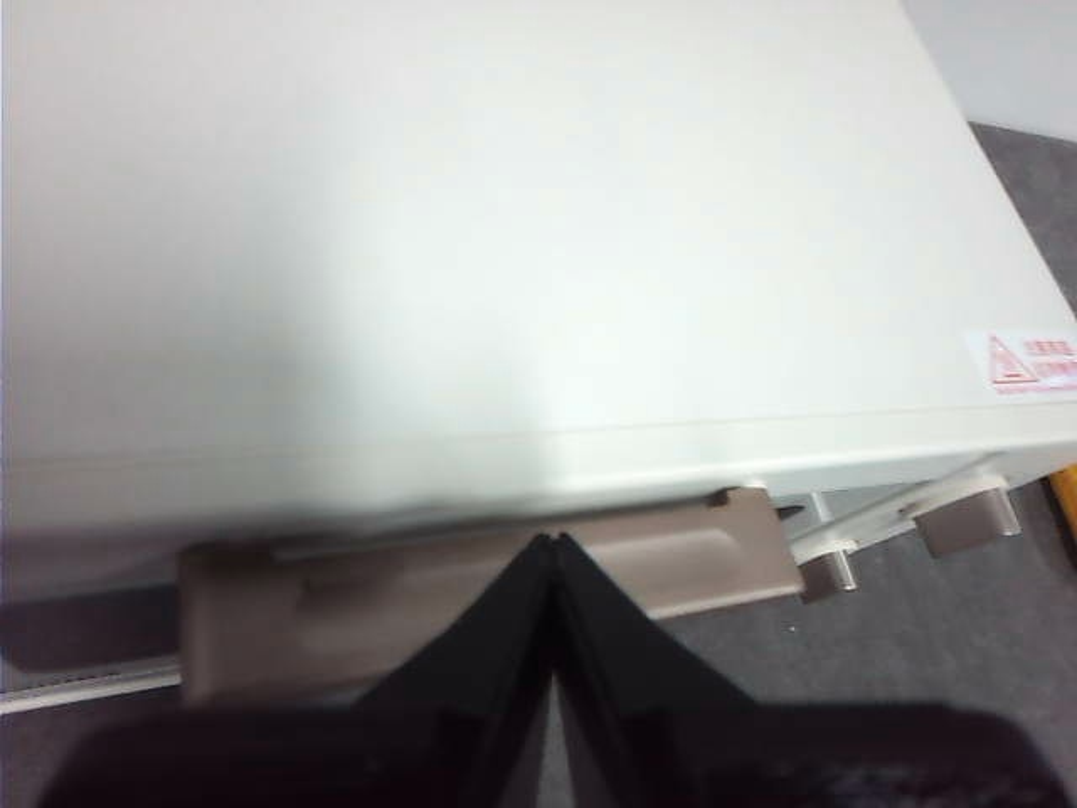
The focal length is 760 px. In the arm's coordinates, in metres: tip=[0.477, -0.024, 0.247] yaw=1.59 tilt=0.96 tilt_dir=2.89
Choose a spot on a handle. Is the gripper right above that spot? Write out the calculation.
Handle: at (391, 605)
Going straight down, the gripper lands at: (509, 630)
Gap right in the picture ~ -0.021 m
Gap up in the picture ~ 0.005 m
Picture right, in the arm's axes = (cos(yaw), sin(yaw)) = (cos(1.59), sin(1.59)) = (-0.019, 1.000)
Picture up, in the arm's axes = (-sin(yaw), cos(yaw)) = (-1.000, -0.019)
Move = gap right * picture right + gap up * picture up = -0.021 * (-0.019, 1.000) + 0.005 * (-1.000, -0.019) = (-0.005, -0.021) m
Goal = tip + move = (0.477, -0.024) + (-0.005, -0.021) = (0.472, -0.045) m
Distance to move = sqrt((-0.005)**2 + (-0.021)**2) = 0.022 m
Lined up (within 0.02 m)? 0.022 >= 0.02, so no
